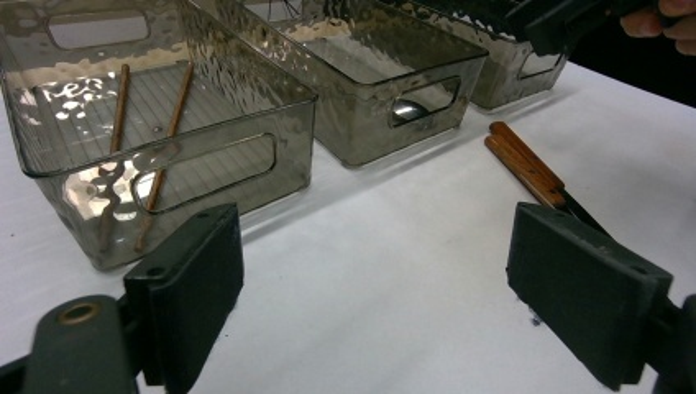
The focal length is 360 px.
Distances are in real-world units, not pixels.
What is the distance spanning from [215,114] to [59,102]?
141 mm

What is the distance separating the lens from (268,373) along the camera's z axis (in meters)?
0.17

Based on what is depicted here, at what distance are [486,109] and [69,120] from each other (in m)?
0.41

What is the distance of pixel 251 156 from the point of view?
293 millimetres

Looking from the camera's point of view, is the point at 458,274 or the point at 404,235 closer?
the point at 458,274

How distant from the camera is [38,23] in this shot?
1.047 ft

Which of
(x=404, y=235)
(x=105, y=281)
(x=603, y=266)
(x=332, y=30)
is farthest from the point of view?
(x=332, y=30)

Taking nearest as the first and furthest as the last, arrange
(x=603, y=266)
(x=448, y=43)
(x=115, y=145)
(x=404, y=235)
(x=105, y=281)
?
1. (x=603, y=266)
2. (x=105, y=281)
3. (x=404, y=235)
4. (x=115, y=145)
5. (x=448, y=43)

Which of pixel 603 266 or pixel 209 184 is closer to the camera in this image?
pixel 603 266

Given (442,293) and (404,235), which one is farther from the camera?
(404,235)

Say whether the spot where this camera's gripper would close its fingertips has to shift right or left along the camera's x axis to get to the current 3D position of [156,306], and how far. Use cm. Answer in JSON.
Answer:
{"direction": "left", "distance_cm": 4.4}

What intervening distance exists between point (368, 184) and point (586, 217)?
0.558 feet

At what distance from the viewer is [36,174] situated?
15.3 cm

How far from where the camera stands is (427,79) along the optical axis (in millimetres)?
281

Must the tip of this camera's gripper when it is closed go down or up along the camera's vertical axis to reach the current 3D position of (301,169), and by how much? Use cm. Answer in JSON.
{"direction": "up", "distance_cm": 2.6}

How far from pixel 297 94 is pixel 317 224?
0.09 m

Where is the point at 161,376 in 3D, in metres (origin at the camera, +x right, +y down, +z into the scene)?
(-0.035, 0.034, 0.066)

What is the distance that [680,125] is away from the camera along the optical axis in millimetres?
426

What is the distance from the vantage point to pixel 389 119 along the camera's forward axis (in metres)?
0.28

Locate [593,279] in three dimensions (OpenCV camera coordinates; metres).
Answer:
(0.050, 0.017, 0.072)

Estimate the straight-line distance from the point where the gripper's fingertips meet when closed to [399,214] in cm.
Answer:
15.5

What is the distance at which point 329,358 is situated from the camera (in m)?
0.18

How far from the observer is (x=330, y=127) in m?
0.29

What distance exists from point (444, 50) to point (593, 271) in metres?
0.33

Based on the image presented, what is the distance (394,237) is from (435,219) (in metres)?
0.04

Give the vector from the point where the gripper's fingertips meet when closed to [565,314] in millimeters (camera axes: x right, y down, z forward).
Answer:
(38, 20, -34)

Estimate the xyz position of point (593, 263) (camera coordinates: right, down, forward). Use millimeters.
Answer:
(50, 14, 71)
